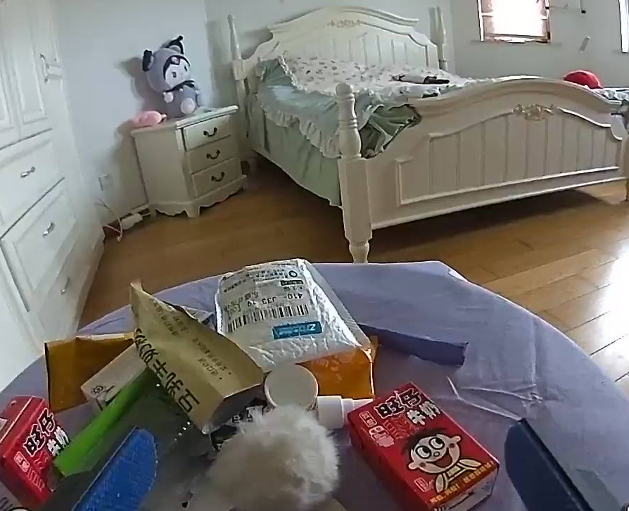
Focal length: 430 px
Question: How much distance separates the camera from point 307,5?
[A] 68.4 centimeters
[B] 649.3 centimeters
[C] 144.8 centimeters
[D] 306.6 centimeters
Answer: [D]

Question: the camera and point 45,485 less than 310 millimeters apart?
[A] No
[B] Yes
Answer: [B]

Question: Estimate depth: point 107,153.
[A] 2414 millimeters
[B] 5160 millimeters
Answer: [A]

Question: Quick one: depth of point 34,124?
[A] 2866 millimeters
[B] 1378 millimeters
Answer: [B]

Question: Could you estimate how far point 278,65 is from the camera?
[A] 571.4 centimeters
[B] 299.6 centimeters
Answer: [B]

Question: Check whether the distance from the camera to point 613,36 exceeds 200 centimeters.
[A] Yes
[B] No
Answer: [A]

